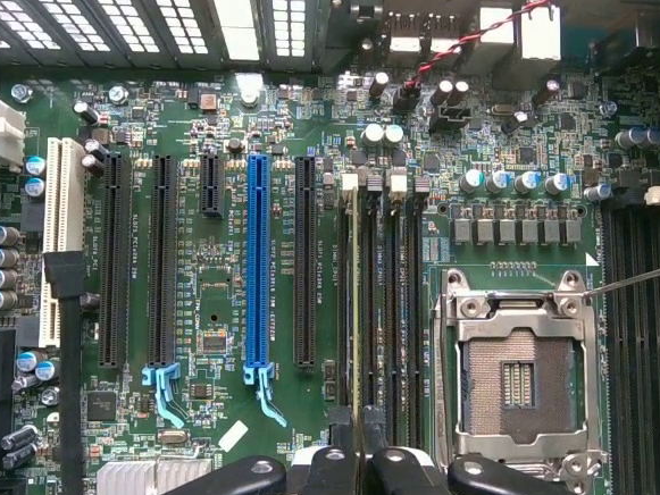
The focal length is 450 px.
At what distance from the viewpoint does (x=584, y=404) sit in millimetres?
200

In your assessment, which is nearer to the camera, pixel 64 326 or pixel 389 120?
pixel 64 326

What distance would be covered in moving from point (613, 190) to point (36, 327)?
0.880ft

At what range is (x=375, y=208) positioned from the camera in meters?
0.197

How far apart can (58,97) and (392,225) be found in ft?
0.527

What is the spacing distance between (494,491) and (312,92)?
0.174 metres

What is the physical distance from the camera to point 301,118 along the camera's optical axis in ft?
0.679

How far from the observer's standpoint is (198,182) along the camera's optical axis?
0.201 meters

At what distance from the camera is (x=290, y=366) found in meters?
0.196

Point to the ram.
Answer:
(357, 311)

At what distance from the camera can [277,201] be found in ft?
0.664

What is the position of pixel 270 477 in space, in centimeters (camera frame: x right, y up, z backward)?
(-1.3, -5.1, -9.6)

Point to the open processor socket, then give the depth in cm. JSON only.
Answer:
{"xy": [518, 379], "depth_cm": 19.9}

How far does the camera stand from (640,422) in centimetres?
20.1

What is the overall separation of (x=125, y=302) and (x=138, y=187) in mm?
51

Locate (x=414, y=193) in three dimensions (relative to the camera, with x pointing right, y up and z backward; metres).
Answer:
(0.036, 0.023, -0.192)

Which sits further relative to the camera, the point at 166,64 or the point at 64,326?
the point at 166,64

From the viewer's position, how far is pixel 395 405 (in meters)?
0.194
